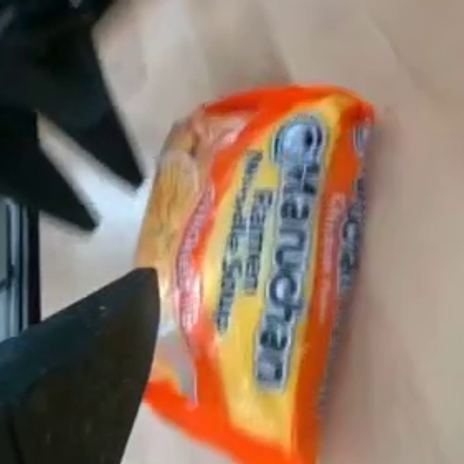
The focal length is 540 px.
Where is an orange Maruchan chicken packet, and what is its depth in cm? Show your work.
Pixel: (256, 203)
Endpoints: (209, 443), (280, 90)
Apparent span = √((280 - 209)² + (443 - 90)²) = 360 px
True span ≈ 13.3 cm
Depth = focal length × true span / apparent span = 540 × 13.3 / 360 = 19.9 cm
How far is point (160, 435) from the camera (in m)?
0.24
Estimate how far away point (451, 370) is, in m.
0.16
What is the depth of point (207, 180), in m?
0.22
